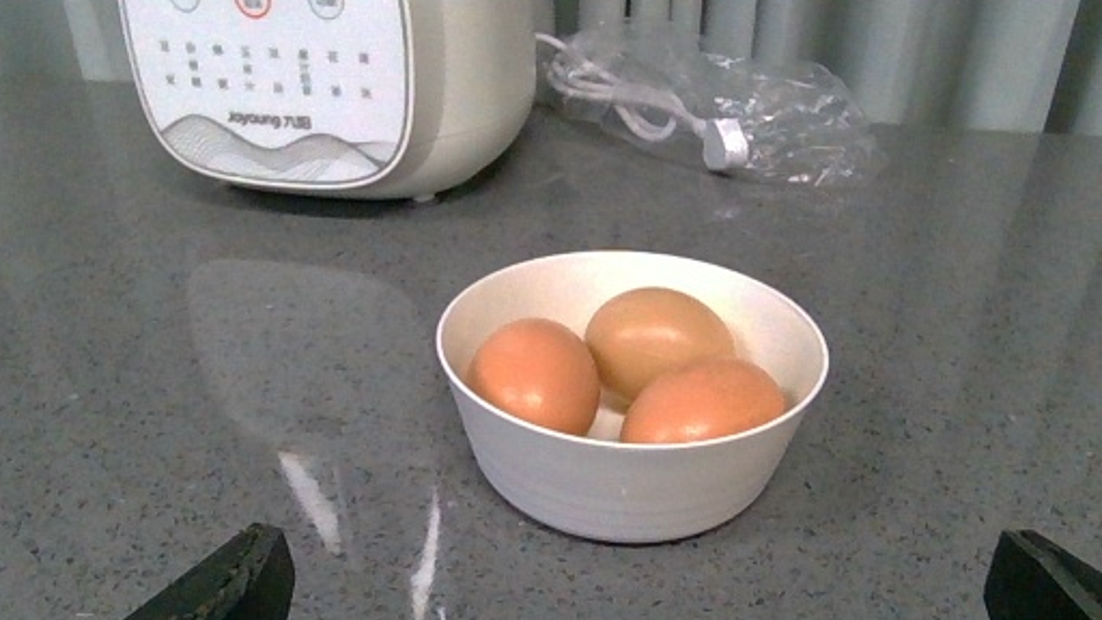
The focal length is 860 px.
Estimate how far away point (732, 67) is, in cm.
52.0
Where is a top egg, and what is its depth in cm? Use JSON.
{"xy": [646, 332], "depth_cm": 27.9}
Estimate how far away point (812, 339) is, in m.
0.265
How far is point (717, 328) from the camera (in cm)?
28.7
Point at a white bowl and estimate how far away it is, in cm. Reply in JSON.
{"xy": [592, 487], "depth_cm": 22.8}
